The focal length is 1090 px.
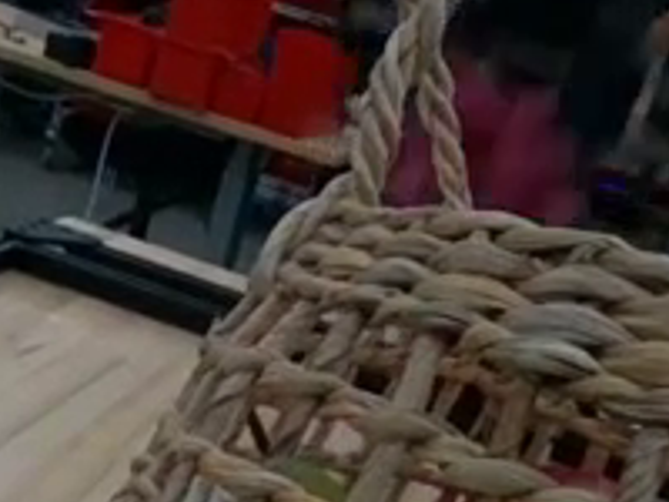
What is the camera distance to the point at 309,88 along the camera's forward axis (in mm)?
2425

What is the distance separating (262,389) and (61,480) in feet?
1.208

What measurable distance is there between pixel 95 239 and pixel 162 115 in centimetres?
157.5

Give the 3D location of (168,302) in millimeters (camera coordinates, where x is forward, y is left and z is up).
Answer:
(831, 129, -41)

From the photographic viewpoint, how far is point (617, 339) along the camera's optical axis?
0.191 metres

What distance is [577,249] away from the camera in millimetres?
208

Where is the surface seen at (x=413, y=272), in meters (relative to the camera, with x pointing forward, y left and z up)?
(0.211, -0.015, -0.005)

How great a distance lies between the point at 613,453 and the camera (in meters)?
0.185

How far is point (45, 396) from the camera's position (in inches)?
24.89

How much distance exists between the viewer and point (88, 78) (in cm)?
244.8

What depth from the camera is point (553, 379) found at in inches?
7.43

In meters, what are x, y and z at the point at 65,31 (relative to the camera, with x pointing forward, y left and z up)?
(2.538, 0.630, 0.505)

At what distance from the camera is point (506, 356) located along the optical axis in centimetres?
19.2

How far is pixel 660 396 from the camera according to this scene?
18.1 centimetres
